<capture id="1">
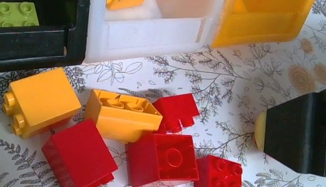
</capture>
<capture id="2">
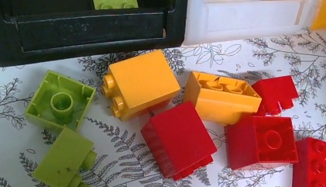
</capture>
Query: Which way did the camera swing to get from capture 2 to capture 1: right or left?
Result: Right
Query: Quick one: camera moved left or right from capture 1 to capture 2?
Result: Left
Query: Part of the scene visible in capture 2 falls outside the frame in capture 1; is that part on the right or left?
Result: Left
